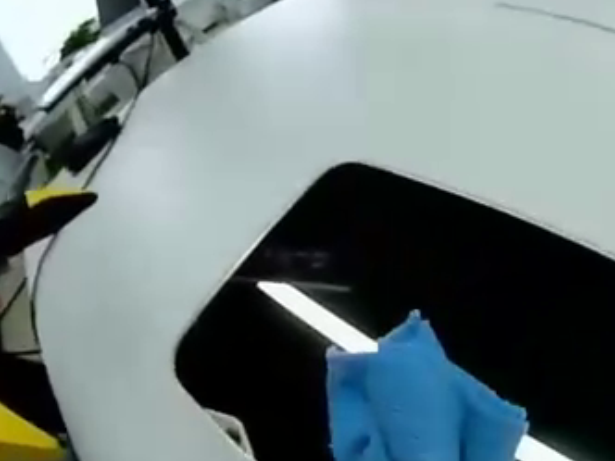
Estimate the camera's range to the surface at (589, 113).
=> Relative to the camera, the surface at (589, 113) sits at a depth of 21.2 centimetres.
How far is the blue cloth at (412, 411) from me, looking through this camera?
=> The distance from the camera to the blue cloth at (412, 411) is 11.0 centimetres.
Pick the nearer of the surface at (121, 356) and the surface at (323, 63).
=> Between the surface at (323, 63) and the surface at (121, 356), the nearer to the camera turns out to be the surface at (121, 356).
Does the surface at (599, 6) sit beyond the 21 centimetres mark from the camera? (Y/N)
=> Y
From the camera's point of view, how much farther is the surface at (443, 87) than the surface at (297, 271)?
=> Subtracting the depth of the surface at (297, 271) from that of the surface at (443, 87) gives 7.9 centimetres.
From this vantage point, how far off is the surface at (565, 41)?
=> The estimated depth of the surface at (565, 41) from the camera is 29.1 centimetres.
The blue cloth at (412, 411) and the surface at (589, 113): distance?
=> From the blue cloth at (412, 411) to the surface at (589, 113) it is 23.7 centimetres.
